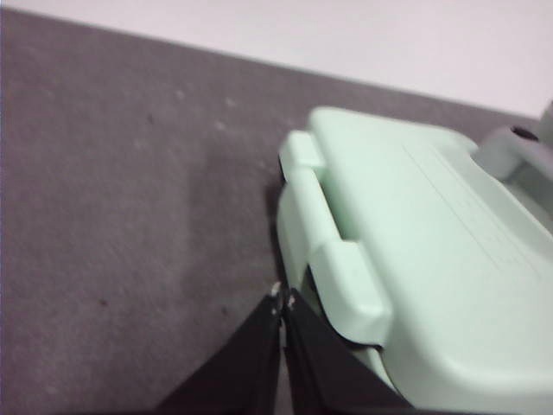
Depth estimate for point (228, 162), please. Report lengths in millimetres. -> 397
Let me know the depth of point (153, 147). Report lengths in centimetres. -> 38.5
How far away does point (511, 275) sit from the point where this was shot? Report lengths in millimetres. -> 212
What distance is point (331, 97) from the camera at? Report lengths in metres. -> 0.624
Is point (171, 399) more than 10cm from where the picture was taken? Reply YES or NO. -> NO.
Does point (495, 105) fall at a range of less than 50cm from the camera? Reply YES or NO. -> NO.
